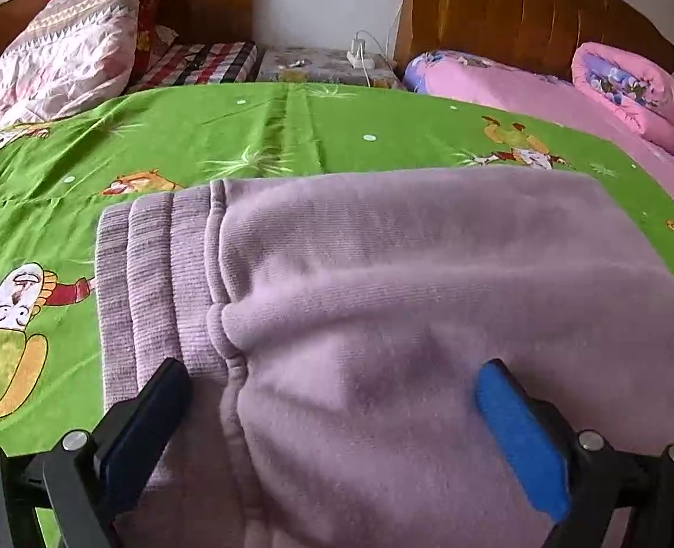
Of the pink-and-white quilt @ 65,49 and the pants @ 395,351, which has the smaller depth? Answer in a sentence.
Measured from the camera, the closer of the pink-and-white quilt @ 65,49 and the pants @ 395,351 is the pants.
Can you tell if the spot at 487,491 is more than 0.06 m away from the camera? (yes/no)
Yes.
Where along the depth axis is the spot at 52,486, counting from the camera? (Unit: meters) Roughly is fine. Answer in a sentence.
Relative to the camera, the spot at 52,486 sits at a depth of 0.05 m.
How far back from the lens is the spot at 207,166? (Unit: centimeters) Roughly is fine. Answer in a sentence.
The range from the camera to the spot at 207,166 is 27 cm.
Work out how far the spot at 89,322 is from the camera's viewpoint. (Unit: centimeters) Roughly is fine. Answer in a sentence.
Along the camera's viewing axis, the spot at 89,322 is 16 cm out.
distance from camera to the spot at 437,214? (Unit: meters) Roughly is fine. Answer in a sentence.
In camera coordinates, the spot at 437,214 has a depth of 0.15 m.
